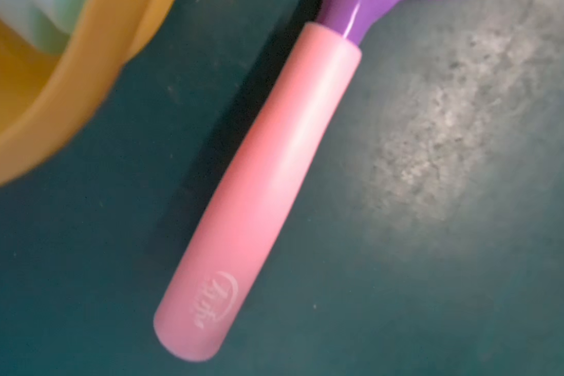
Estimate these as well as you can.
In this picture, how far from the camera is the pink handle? ~94 mm
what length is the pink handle ~97 mm
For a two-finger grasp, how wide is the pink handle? ~20 mm
